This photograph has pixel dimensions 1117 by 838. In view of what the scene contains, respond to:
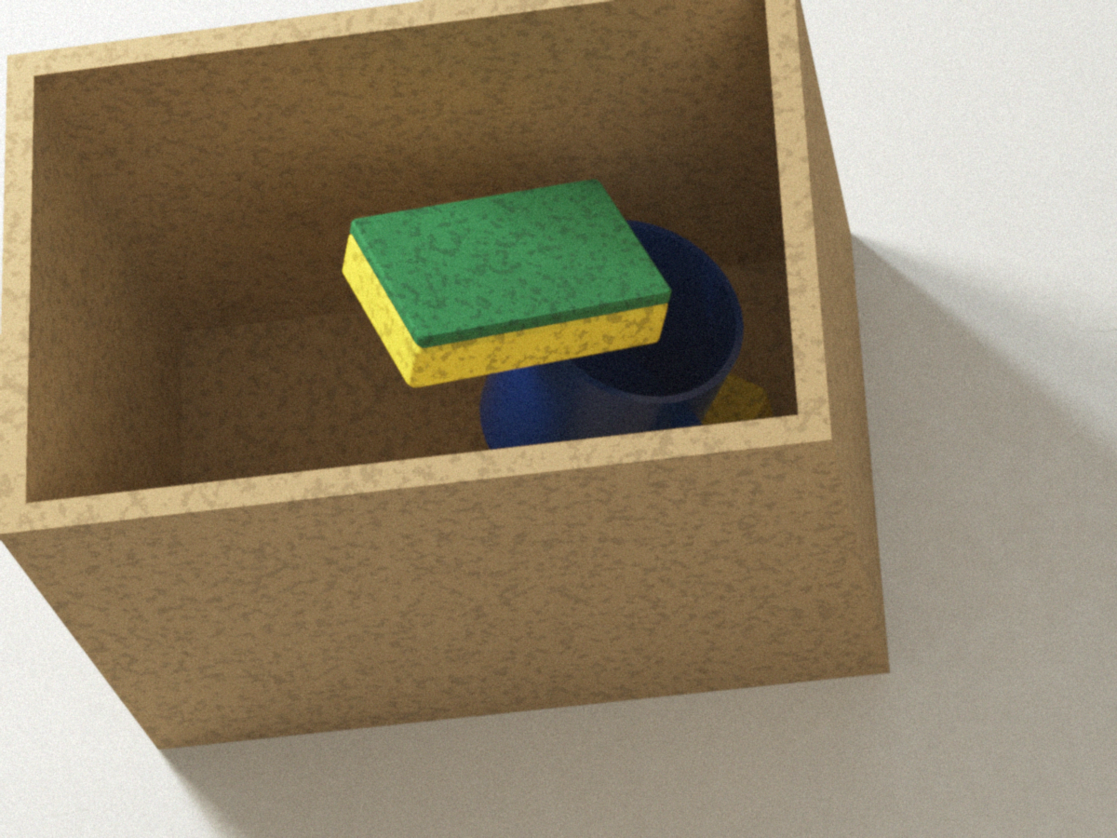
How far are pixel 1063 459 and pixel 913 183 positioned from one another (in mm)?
144

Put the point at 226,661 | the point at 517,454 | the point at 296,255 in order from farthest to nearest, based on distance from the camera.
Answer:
the point at 296,255 → the point at 226,661 → the point at 517,454

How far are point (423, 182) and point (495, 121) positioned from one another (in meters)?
0.055

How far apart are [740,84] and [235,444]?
0.284 metres

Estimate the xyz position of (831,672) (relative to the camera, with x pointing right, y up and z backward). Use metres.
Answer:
(0.108, -0.101, -1.510)

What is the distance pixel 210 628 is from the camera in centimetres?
144.3

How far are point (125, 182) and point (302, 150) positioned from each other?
0.245 feet

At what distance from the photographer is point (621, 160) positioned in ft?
4.976

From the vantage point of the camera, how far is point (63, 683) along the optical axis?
5.161ft

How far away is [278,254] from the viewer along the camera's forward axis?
5.164ft

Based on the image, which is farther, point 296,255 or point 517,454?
point 296,255

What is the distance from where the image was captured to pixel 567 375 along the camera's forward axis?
143.2 centimetres

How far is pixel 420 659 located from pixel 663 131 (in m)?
0.228

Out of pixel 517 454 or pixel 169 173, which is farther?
pixel 169 173

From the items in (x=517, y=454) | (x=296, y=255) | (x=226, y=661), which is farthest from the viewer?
(x=296, y=255)

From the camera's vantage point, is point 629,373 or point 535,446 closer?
point 535,446

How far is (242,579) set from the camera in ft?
4.603

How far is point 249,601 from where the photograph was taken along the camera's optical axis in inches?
55.97

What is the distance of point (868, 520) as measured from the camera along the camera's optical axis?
58.60 inches

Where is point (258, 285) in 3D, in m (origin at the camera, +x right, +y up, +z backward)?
(-0.126, 0.056, -1.597)

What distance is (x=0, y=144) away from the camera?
1.692m

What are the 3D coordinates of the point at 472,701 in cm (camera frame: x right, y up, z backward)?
(-3.4, -11.3, -152.1)

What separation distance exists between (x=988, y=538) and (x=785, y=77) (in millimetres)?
244
